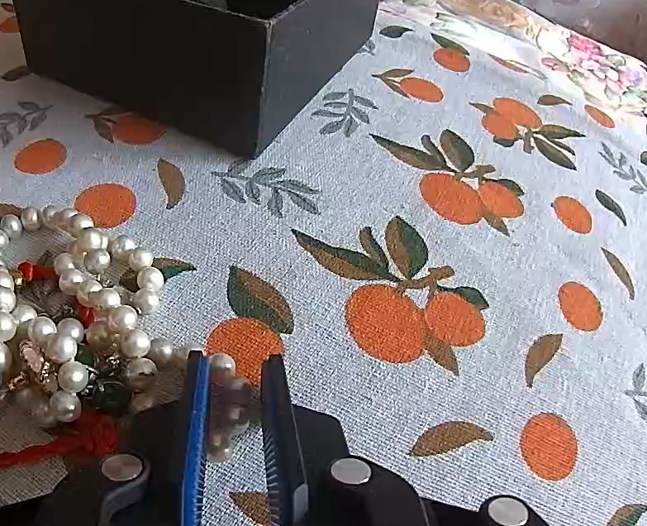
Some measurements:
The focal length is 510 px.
Input: Need the camera-distance difference: the spot at pixel (370, 150) minus the spot at pixel (625, 401). (Unit: cm) Say it as you would aloud.
Output: five centimetres
Input: what is distance between the spot at pixel (506, 179) and the spot at pixel (625, 401)
(Unit: cm) Say it as you would aloud.
Output: ten centimetres
Input: How far into the scene is the spot at pixel (506, 179), counting from the camera (cm)? Say it as you would aloud.
Output: twenty centimetres
Input: For this image, is the spot at pixel (465, 18) less than 200 centimetres away from the camera?
Output: yes
Input: Is the spot at pixel (150, 40) in excess of 10 centimetres from the lens?
Output: yes
